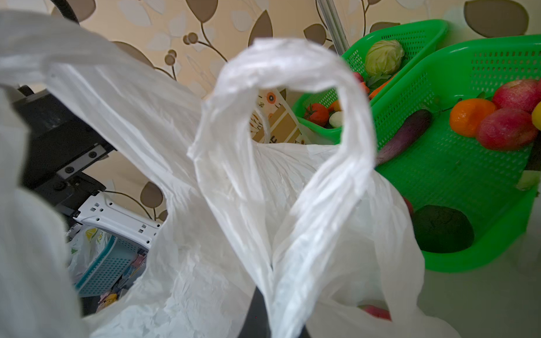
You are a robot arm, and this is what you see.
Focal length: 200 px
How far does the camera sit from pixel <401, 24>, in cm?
about 52cm
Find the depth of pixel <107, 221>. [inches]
about 15in
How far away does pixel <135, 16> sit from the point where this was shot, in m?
about 0.51m
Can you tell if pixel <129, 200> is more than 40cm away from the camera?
yep
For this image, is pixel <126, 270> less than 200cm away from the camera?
yep
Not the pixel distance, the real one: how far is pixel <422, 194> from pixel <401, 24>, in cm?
about 46cm
